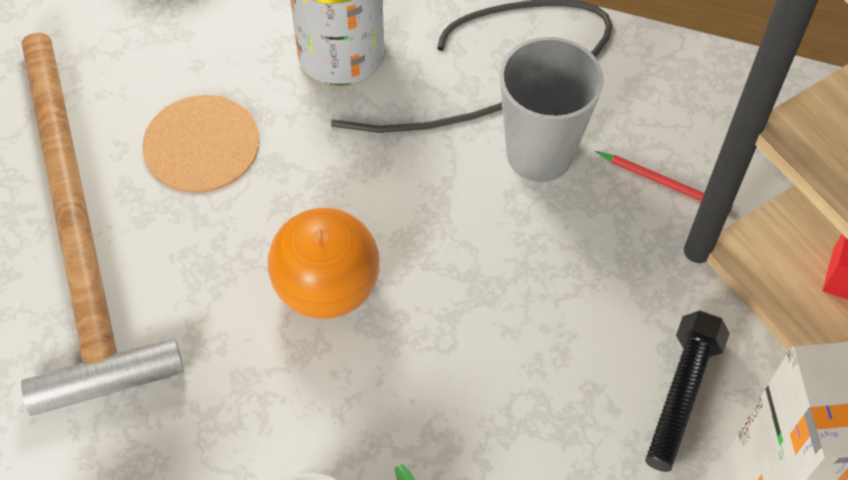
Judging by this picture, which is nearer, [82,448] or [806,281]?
[82,448]

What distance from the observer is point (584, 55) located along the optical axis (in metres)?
0.913

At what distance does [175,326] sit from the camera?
90.3 centimetres

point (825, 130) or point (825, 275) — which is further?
point (825, 275)

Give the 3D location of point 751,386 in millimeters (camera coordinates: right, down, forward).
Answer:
(238, 106, 881)

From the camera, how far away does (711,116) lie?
100.4cm

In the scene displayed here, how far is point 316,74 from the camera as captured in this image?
100.8 cm

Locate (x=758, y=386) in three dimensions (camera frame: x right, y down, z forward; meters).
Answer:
(0.243, 0.106, 0.881)

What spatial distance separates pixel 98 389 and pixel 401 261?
242mm

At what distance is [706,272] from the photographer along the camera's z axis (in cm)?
92.9

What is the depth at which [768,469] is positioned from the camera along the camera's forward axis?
2.496 ft

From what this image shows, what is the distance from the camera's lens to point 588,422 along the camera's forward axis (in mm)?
866

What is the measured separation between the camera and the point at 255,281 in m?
0.923

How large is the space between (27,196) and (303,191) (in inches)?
8.59

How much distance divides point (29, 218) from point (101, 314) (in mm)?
123

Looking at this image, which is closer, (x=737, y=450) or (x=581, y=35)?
(x=737, y=450)

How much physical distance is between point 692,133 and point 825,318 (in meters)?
0.192

